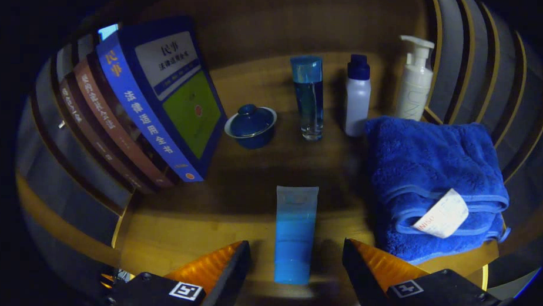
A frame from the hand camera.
Prompt: Find the real distance, not the image one, between the desk at 181,232 and the blue tube at 294,232.
A. 4 centimeters
B. 2 centimeters
C. 8 centimeters
D. 14 centimeters
Response: D

Prompt: Less than 50 centimeters between the lens and the surface at 293,73?
A. No
B. Yes
Response: B

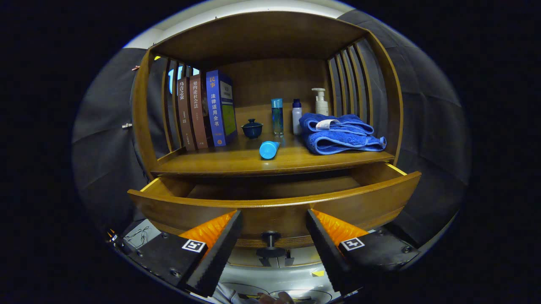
Prompt: Find the real distance, not the image one, between the surface at 195,116 and the surface at 177,75.
A. 68 centimeters
B. 18 centimeters
C. 133 centimeters
D. 35 centimeters
Response: B

Prompt: Less than 9 centimeters between the lens and the surface at 387,147?
A. Yes
B. No
Response: B

